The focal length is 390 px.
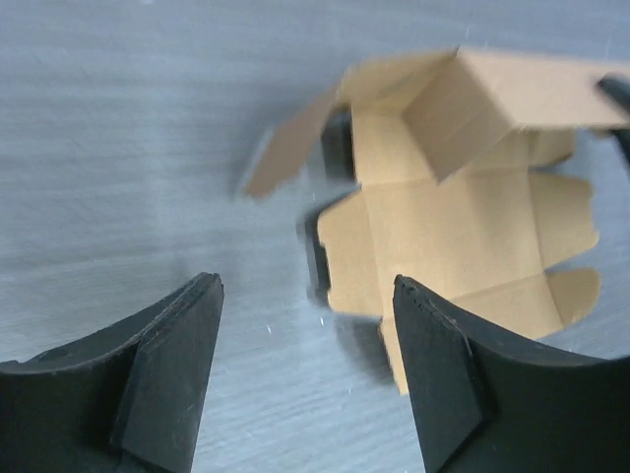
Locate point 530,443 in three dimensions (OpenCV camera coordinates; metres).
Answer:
(0.035, 0.033, 0.062)

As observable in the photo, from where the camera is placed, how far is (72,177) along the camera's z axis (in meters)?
0.187

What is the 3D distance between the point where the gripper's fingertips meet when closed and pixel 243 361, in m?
0.094

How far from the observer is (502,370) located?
0.221 ft

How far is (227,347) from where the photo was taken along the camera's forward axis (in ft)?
0.705

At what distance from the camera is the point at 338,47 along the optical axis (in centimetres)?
25.5

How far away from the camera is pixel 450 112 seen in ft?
0.589

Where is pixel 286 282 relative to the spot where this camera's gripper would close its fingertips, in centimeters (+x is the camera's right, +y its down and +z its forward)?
(-1.4, 0.8, 8.2)

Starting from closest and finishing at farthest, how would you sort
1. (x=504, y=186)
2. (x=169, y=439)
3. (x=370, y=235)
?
(x=169, y=439) → (x=370, y=235) → (x=504, y=186)

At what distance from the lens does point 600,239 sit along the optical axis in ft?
1.210

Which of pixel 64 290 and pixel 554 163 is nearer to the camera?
pixel 64 290

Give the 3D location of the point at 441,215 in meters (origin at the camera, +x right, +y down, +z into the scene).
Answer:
(0.093, -0.017, 0.285)

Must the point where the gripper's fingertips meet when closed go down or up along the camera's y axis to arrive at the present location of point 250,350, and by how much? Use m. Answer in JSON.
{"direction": "down", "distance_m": 0.045}

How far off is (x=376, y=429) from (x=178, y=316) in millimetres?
198

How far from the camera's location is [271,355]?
0.739 ft

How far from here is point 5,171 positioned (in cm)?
17.6

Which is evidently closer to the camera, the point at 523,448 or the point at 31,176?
the point at 523,448

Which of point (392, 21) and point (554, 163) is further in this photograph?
point (554, 163)

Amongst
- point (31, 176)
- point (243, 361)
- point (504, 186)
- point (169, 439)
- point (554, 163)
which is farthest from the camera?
point (554, 163)

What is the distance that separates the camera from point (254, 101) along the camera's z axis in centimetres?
22.9

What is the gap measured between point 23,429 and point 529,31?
42.4cm

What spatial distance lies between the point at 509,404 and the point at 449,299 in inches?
9.03

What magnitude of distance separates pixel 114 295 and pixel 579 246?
38.1cm

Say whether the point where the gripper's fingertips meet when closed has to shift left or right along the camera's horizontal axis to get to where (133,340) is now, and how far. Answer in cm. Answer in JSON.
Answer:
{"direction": "left", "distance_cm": 3.7}

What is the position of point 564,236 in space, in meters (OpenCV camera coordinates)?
(0.224, -0.001, 0.346)

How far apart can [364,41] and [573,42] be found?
24.2 centimetres

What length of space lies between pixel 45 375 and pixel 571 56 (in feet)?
1.512
